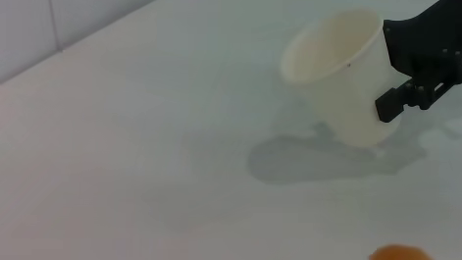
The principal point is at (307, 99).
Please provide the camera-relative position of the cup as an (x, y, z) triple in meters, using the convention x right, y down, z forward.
(0.022, -0.017, 0.386)
